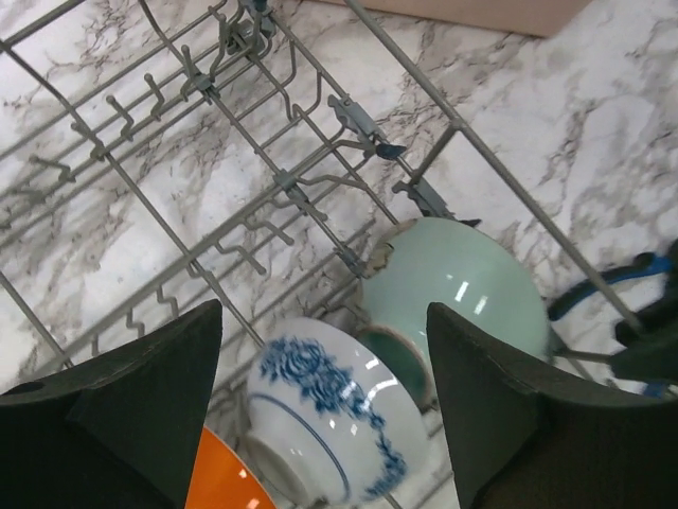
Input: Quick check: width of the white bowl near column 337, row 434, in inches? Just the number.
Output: 3.8
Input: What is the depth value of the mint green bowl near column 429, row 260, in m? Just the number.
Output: 0.214
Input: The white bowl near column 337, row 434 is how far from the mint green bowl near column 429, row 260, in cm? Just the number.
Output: 9.7
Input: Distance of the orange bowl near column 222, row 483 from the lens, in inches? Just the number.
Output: 7.8
